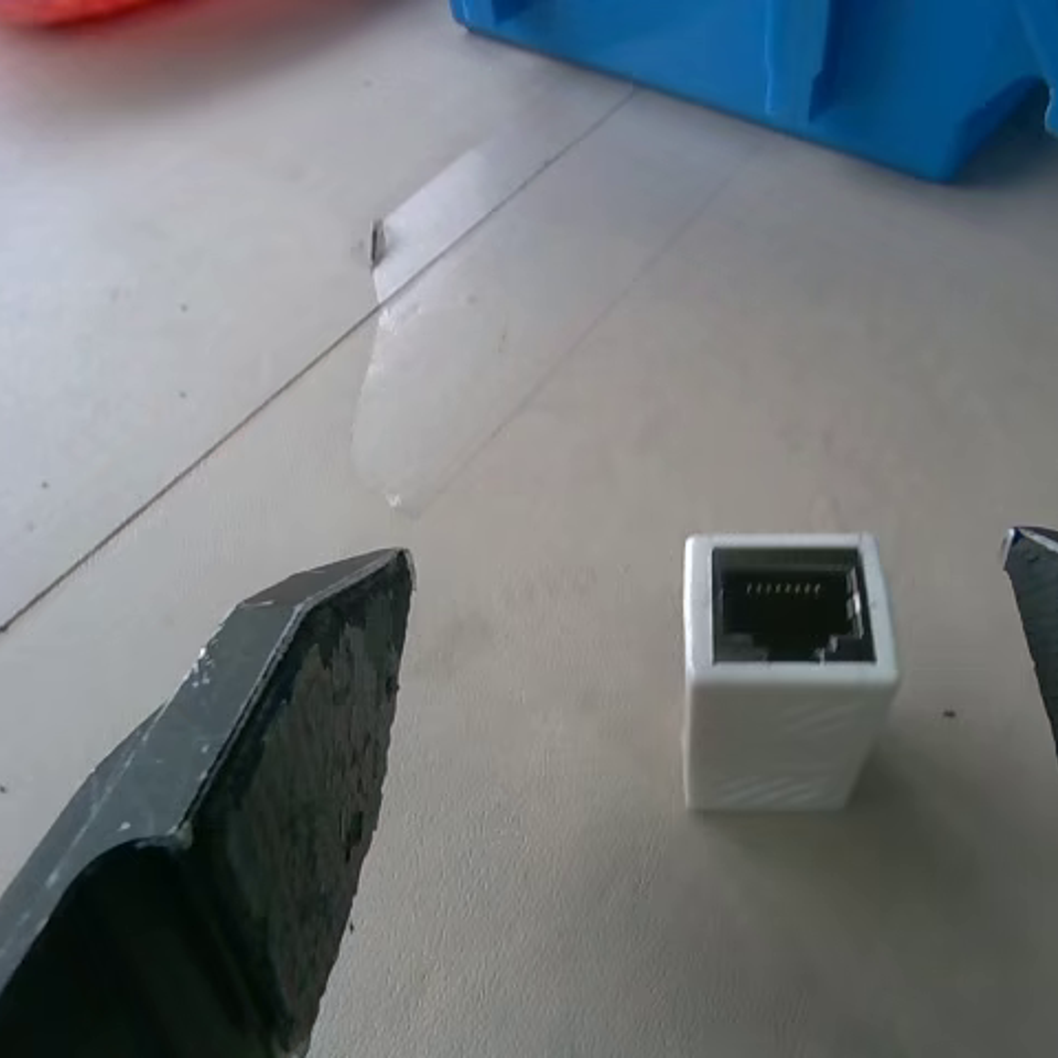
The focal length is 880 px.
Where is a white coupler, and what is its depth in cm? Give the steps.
Position in the image: (787, 668)
Edge pixels: (686, 673), (898, 673)
Apparent size = 898 - 686 = 212 px
Real size ≈ 2.0 cm
Distance = focal length × real size / apparent size = 880 × 2.0 / 212 = 8.3 cm
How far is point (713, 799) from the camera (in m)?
0.106
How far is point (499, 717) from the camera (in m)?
0.118
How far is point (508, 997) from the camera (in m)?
0.098
